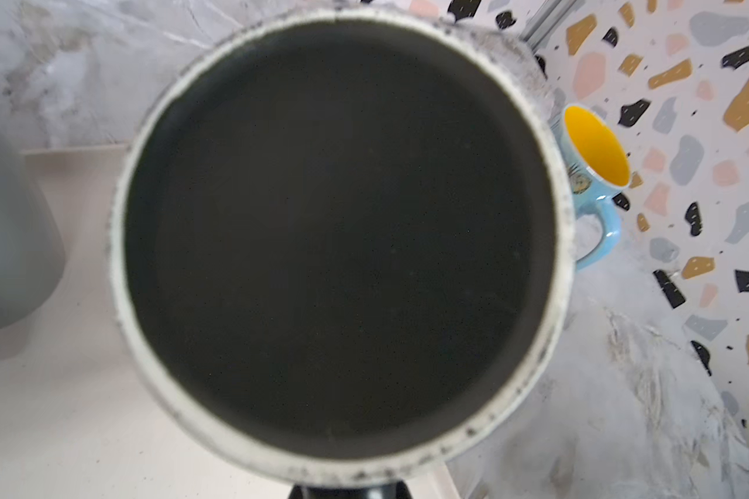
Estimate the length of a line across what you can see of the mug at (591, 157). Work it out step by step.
Physical span ≈ 13.0 cm
Edge pixels: (582, 105), (609, 251)
Apparent span = √((609 − 582)² + (251 − 105)²) = 148 px
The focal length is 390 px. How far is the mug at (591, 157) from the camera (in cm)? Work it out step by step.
Depth = focal length × physical span ÷ apparent span = 390 × 13.0 ÷ 148 = 34.3 cm
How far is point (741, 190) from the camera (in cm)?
50.0
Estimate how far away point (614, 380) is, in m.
0.417
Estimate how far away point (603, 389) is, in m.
0.404
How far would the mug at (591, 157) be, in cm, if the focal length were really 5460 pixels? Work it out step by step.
Depth = focal length × physical span ÷ apparent span = 5460 × 13.0 ÷ 148 = 479.6 cm
